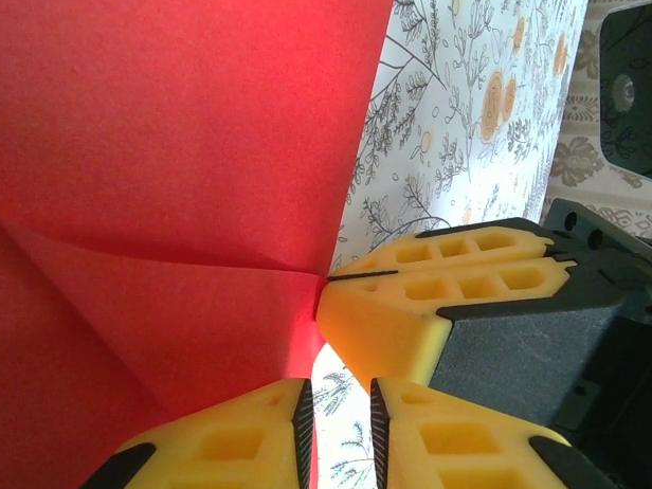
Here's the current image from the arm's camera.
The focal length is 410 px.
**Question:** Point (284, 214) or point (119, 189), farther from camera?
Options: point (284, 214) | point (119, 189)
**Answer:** point (284, 214)

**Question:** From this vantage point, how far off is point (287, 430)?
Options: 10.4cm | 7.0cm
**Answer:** 7.0cm

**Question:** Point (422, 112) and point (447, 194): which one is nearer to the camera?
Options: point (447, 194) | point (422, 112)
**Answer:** point (422, 112)

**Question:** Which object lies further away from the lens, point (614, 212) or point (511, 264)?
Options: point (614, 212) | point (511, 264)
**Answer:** point (614, 212)

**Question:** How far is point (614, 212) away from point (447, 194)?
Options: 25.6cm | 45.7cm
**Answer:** 45.7cm

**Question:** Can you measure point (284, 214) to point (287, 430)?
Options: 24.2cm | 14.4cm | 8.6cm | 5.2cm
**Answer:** 5.2cm

